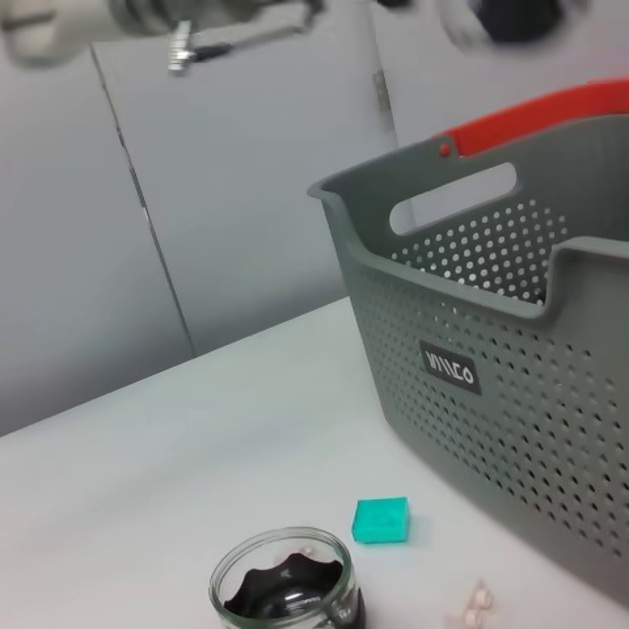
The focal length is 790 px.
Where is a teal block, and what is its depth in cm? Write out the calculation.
Position in the image: (383, 520)
Opposite edges: (354, 522), (409, 519)
Span in pixels = sqrt((409 - 354)^2 + (522 - 519)^2) = 55 px
Actual span: about 3.5 cm
Depth = focal length * actual span / span in pixels = 790 * 3.5 / 55 = 50.3 cm
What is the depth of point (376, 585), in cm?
46.7
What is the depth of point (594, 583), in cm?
40.6
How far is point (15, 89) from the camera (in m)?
0.85
